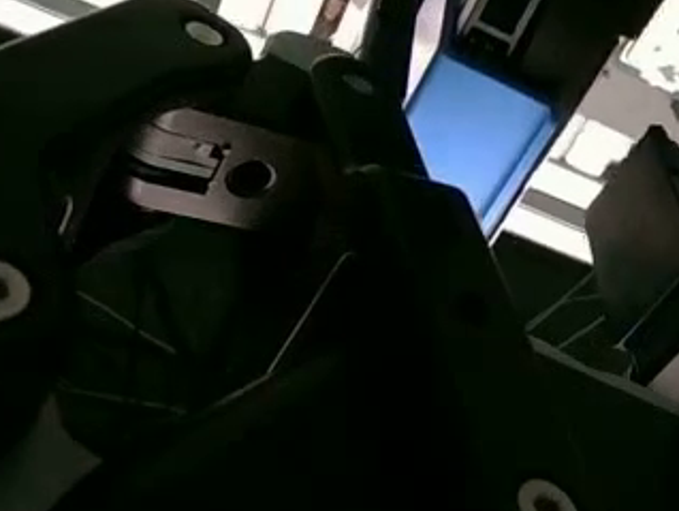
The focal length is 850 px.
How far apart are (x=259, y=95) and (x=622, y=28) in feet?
0.177

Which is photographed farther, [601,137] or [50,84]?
[601,137]

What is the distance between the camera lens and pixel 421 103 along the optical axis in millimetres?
126

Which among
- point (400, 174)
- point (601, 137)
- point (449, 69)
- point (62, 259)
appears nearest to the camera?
point (62, 259)

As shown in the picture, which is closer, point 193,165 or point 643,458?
point 643,458

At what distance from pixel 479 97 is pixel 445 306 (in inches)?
2.09

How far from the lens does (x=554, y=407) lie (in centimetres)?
7.4

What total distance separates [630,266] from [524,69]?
3.8cm

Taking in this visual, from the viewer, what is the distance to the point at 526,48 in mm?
122

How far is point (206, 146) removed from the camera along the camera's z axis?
0.343ft

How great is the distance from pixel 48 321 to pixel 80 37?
4.1 cm

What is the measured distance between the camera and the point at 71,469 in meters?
0.070

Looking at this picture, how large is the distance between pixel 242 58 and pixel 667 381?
7.2 centimetres

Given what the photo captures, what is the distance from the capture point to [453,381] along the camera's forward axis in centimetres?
7.3

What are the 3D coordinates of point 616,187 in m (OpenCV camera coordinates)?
(0.051, -0.012, 0.150)

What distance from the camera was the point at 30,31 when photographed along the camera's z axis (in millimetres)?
304

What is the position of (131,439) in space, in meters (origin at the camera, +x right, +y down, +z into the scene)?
(-0.016, 0.014, 0.071)

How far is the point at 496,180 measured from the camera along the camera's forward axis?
13.2 cm

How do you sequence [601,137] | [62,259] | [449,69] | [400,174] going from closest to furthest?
[62,259]
[400,174]
[449,69]
[601,137]

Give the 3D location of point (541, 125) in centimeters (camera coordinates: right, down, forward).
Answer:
(3.1, -2.0, 12.5)

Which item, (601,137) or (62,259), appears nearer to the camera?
(62,259)

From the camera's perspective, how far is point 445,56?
0.121 meters

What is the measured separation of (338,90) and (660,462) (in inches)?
2.37
